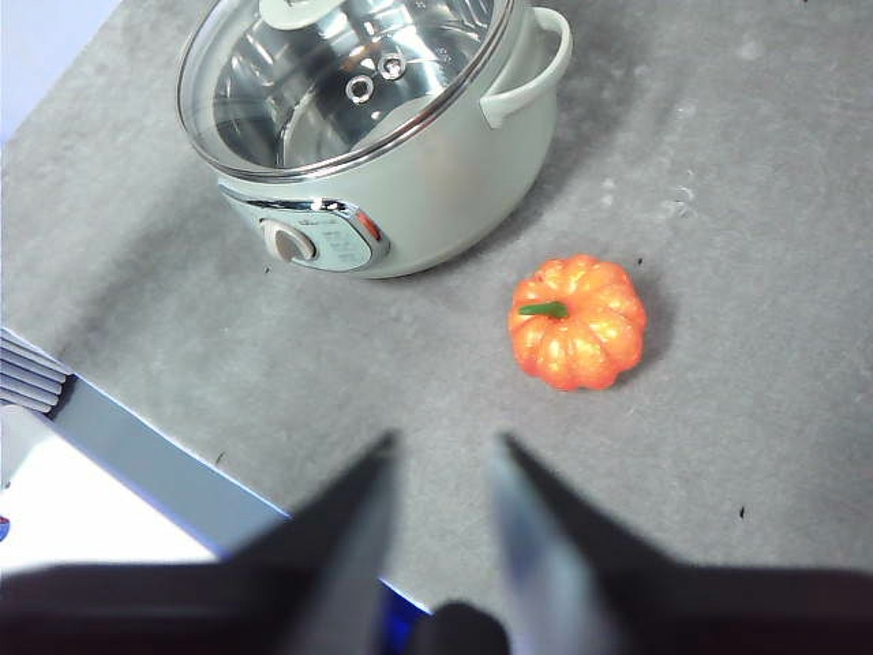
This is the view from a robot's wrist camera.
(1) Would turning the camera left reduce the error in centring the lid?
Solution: Yes
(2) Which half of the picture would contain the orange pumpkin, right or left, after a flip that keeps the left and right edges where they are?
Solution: Right
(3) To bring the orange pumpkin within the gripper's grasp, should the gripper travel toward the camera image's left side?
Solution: No
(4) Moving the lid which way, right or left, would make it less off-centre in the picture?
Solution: Right
